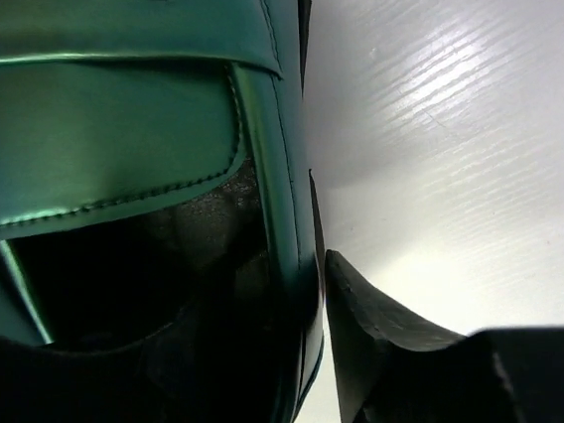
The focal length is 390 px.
ok so the point at (86, 157) and the point at (447, 305), which one is further away from the camera in this shot
Answer:
The point at (447, 305).
the camera and the point at (60, 206) more than 4 inches apart? (yes/no)
Answer:
No.
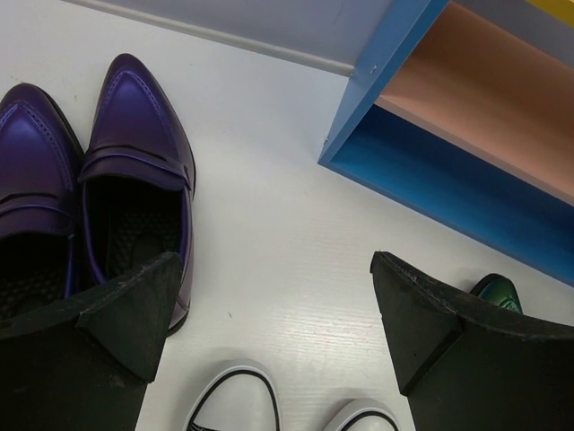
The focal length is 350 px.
ok so the point at (349, 339) and the point at (317, 83), which one is further away from the camera in this shot
Answer:
The point at (317, 83).
the camera and the point at (251, 121) more than 9.6 inches apart? (yes/no)
Answer:
Yes.
